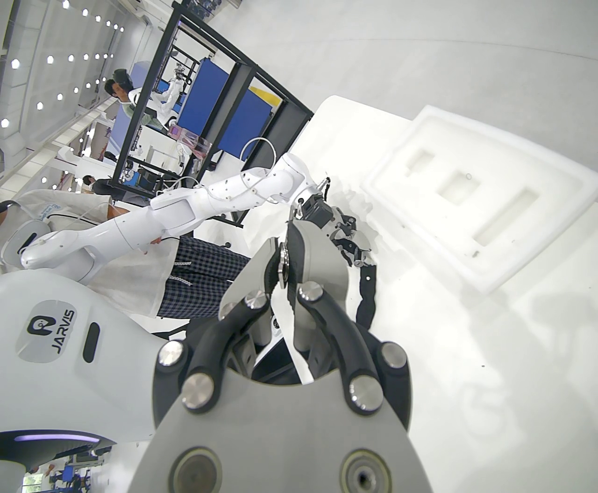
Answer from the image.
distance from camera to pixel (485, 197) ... 0.330m.
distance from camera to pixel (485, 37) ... 0.985m.
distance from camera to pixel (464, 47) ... 1.053m.
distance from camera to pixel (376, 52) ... 1.495m.
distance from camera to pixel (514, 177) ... 0.307m.
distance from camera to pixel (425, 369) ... 0.353m.
